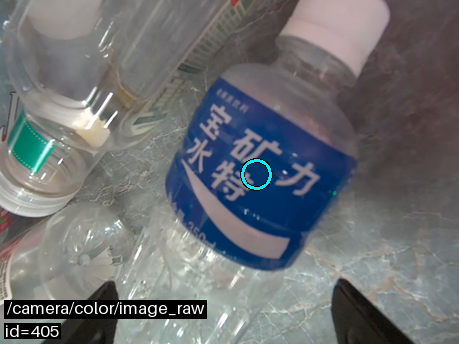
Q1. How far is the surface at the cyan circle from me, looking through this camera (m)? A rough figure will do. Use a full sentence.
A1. The range from the camera to the surface at the cyan circle is 0.08 metres.

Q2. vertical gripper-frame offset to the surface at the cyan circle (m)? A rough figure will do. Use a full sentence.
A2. The TCP, moving up or down in the tool frame to center on the surface at the cyan circle, needs to go 0.05 metres up.

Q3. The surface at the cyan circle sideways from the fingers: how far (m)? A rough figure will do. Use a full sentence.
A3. I need to move sideways to line up with the surface at the cyan circle, and the move is 0.01 metres right.

